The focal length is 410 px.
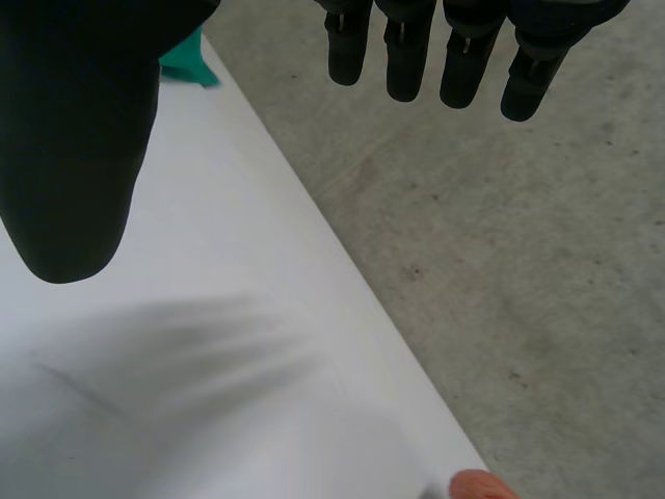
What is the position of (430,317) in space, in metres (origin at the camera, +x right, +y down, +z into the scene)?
(0.156, 0.110, 0.628)

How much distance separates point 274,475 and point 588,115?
23.08 inches

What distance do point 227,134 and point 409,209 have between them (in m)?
0.30

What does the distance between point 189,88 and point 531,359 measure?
0.60m

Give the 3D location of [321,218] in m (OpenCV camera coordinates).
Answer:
(-0.012, -0.046, 0.690)

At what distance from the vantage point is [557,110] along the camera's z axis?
570 millimetres

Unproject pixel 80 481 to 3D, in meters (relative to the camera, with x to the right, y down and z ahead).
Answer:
(-0.104, 0.099, 0.170)

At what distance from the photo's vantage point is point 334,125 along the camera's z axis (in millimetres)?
715

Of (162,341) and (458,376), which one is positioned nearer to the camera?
(162,341)

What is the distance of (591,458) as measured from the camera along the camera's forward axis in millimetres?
531

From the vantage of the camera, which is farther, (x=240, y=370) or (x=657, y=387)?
(x=657, y=387)

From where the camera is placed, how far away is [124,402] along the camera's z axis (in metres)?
0.21

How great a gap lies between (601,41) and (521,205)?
24.3cm

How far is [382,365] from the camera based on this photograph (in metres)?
0.50

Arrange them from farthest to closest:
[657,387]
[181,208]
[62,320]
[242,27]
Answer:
[242,27] → [657,387] → [181,208] → [62,320]

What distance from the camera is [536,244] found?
57.2cm

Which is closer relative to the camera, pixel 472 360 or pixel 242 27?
pixel 472 360

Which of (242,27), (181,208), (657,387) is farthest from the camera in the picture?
(242,27)

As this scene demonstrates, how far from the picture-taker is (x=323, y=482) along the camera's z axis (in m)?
0.28

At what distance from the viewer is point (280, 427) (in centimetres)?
28.4

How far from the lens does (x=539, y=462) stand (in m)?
0.56

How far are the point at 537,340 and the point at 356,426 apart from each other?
333 millimetres

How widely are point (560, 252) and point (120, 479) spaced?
0.57 m
